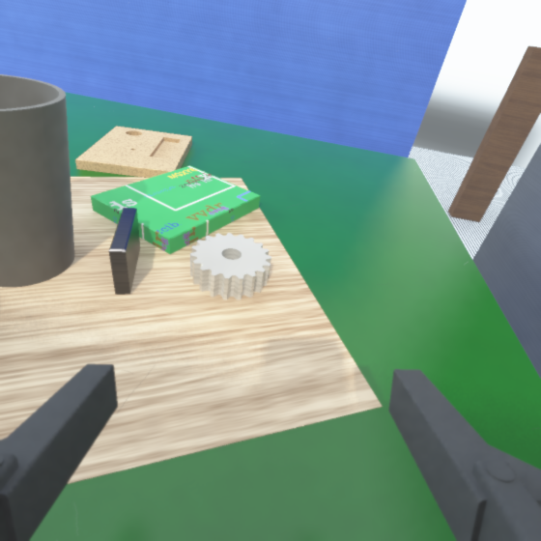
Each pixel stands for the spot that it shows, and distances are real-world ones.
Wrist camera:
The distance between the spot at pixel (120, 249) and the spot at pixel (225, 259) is 6.6 cm.
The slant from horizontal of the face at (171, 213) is 0°.
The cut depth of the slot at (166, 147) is 0.5 cm.
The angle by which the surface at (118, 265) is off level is 90°.
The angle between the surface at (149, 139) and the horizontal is 0°.
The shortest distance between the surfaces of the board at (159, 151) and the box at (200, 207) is 0.5 cm.
